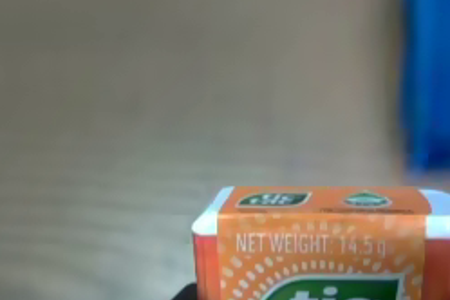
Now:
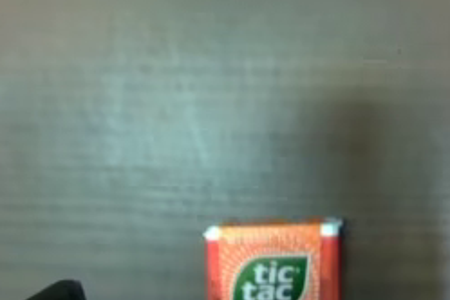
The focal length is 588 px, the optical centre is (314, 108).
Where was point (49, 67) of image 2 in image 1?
out of view
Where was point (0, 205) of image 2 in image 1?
out of view
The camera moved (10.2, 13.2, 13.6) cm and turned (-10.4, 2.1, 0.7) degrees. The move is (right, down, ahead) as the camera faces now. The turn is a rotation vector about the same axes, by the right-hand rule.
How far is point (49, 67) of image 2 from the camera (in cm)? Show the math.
In image 1: out of view, so can't triangulate
Depth ~ 17.9 cm
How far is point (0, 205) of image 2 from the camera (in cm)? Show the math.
In image 1: out of view, so can't triangulate
Depth ~ 17.7 cm
